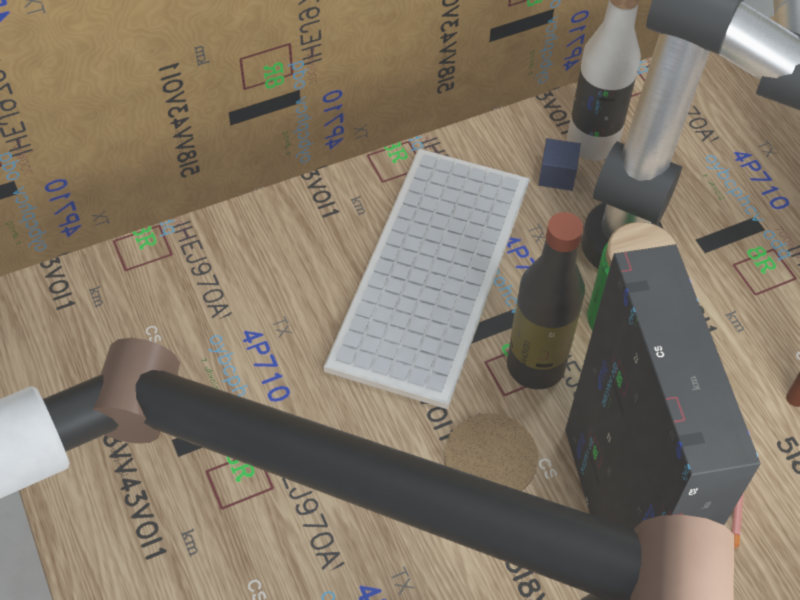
The keyboard at pixel [428, 279] lies at roughly 126.9 cm from the camera.
From the viewpoint of this photo, the coaster at pixel [493, 450] is 117.5 cm away.
The camera sees pixel [208, 311] at a depth of 126.3 cm.
In camera coordinates, pixel [217, 322] has a depth of 125.6 cm.
The estimated depth of the bottle at pixel [548, 308] from the camera is 109.9 cm.
